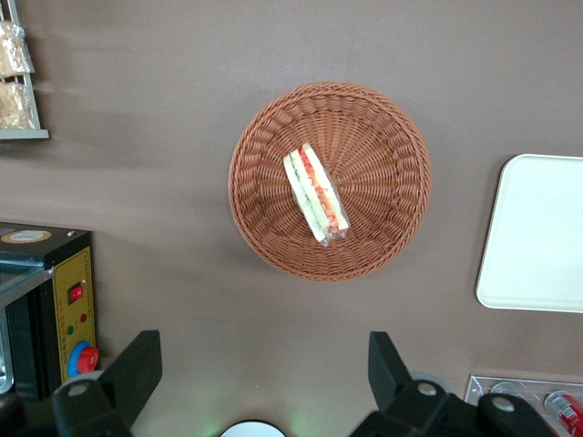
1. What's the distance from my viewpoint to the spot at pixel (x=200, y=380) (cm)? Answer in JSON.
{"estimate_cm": 66.8}
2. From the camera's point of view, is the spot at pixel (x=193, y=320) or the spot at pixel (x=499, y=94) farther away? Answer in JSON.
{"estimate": "spot at pixel (x=193, y=320)"}
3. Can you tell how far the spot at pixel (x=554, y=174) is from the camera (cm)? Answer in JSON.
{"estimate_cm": 55.7}
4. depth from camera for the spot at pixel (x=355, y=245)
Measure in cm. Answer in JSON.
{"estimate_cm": 57.8}
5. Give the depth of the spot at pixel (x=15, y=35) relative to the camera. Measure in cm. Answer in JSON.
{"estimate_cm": 49.0}
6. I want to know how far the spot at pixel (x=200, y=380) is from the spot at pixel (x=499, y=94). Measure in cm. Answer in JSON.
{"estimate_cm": 70.6}
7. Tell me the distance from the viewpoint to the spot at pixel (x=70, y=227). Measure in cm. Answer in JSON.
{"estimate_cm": 59.0}
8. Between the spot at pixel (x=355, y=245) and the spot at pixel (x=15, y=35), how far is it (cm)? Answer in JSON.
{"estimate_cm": 57.7}
